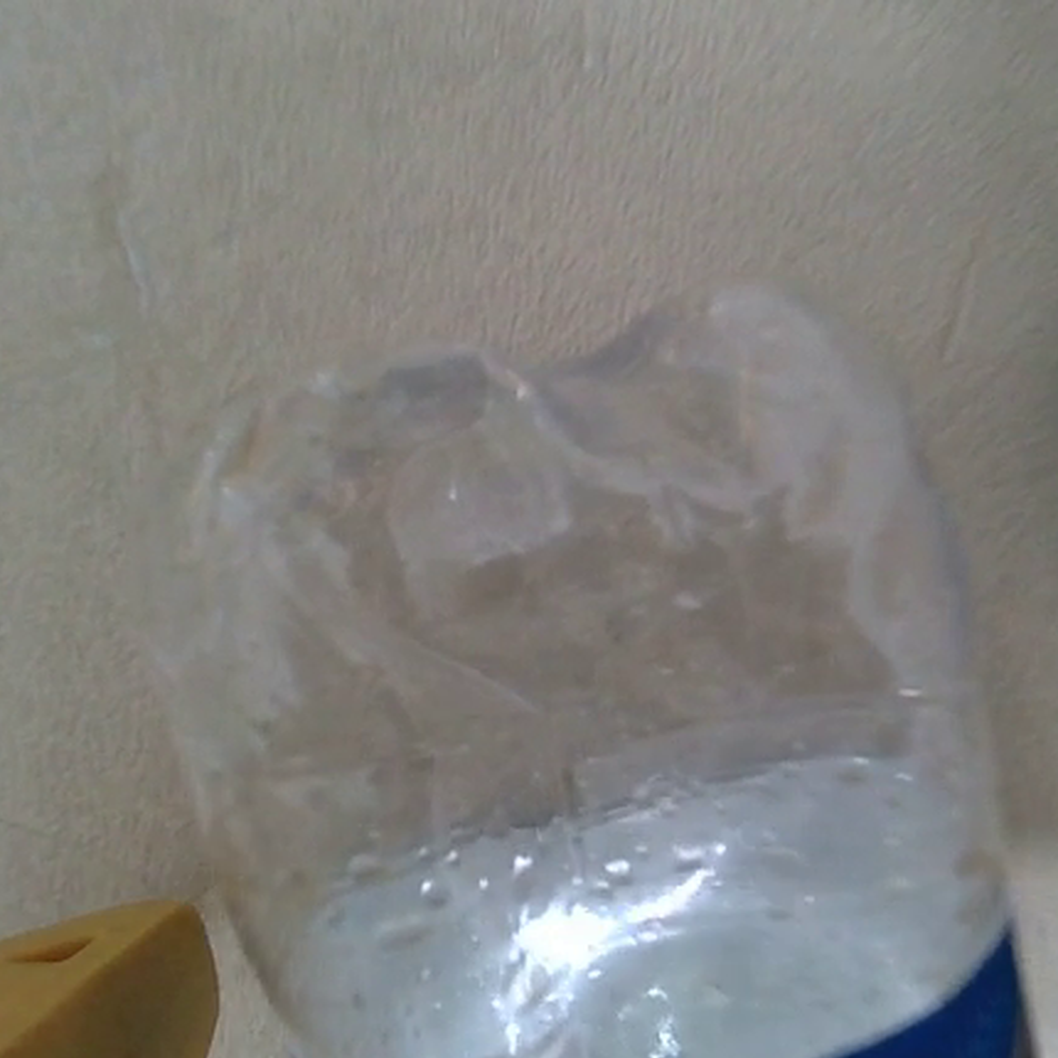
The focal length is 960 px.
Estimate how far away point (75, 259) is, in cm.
9.5
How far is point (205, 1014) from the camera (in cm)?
9.5
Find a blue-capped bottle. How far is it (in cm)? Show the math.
Position in the image: (564, 665)
Endpoints: (209, 847), (981, 717)
Apparent span = √((981 − 209)² + (847 − 717)²) = 783 px
Physical span ≈ 8.3 cm
Distance from the camera = focal length × physical span ÷ apparent span = 960 × 8.3 ÷ 783 = 10.2 cm
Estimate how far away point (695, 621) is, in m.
0.097
